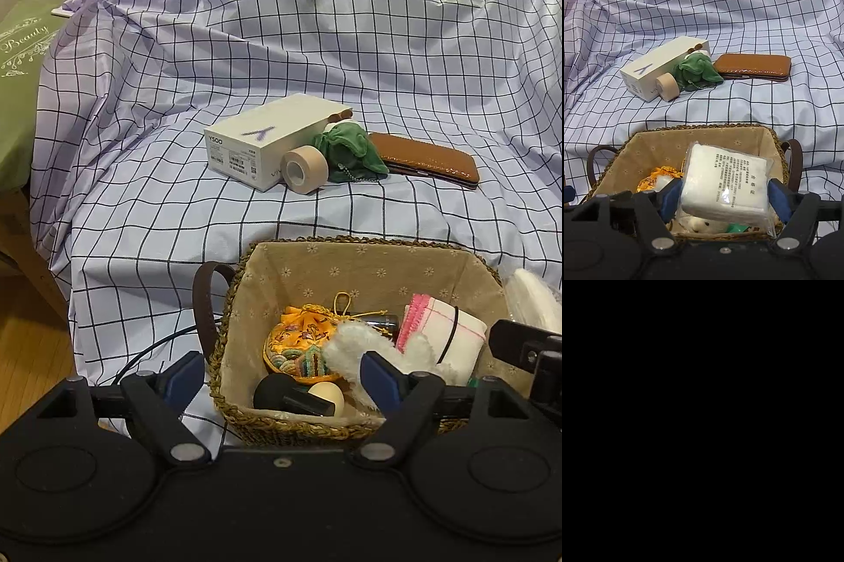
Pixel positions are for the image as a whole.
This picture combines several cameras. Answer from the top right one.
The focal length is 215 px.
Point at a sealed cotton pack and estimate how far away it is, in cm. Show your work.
Pixel: (725, 181)
Edge pixels: (683, 177), (767, 194)
Size in pixels = √((767 − 683)² + (194 − 177)²) = 86 px
Real size ≈ 5.2 cm
Distance from the camera = focal length × real size / size in pixels = 215 × 5.2 / 86 = 13.0 cm
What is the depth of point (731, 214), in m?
0.116
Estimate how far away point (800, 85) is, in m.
0.336
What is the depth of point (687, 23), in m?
0.561
